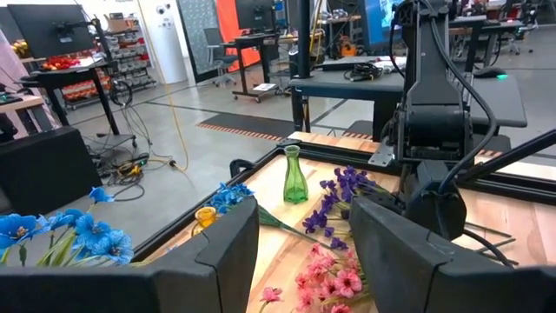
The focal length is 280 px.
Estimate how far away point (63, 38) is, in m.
2.610
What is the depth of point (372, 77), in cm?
104.0
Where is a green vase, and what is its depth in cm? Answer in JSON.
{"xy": [296, 190], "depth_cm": 65.7}
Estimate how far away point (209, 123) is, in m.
3.795
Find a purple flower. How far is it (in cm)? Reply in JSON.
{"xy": [339, 244], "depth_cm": 52.2}
